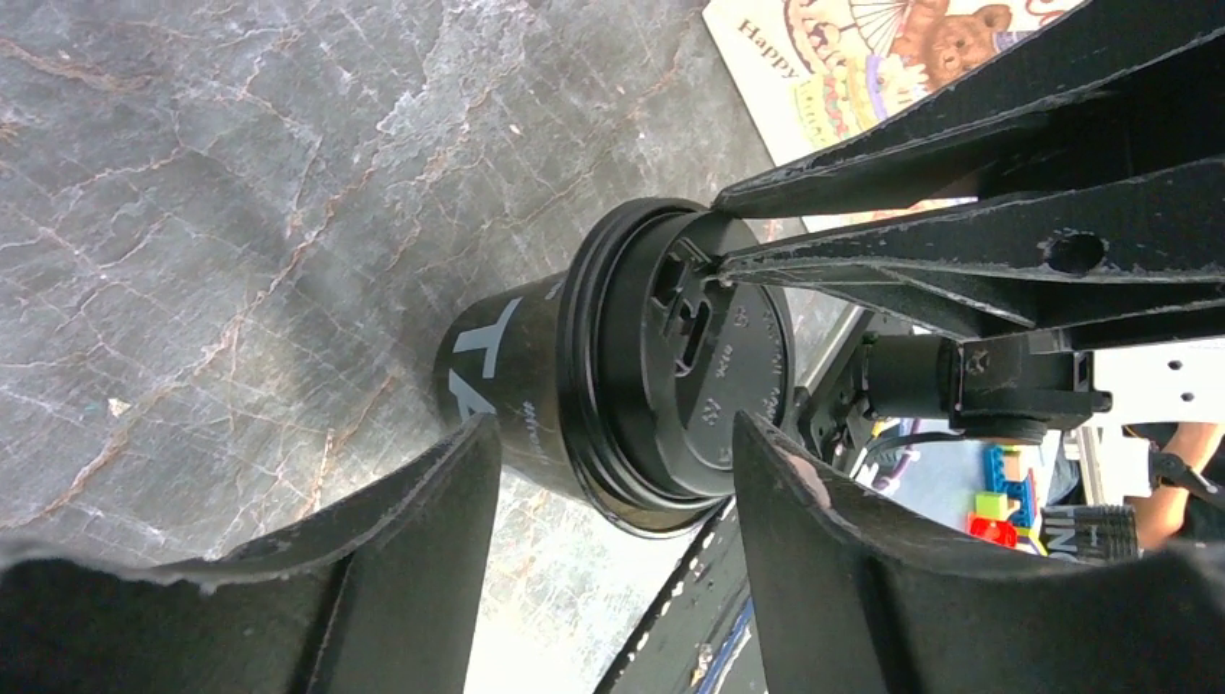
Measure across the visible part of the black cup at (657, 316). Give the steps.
Physical size: about 9.1 cm
Opposite edges: (538, 484), (728, 217)
Apparent size = sqrt((728 - 538)^2 + (484 - 217)^2) = 328 px
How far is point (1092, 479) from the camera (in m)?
1.219
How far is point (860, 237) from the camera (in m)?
0.143
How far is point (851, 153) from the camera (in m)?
0.144
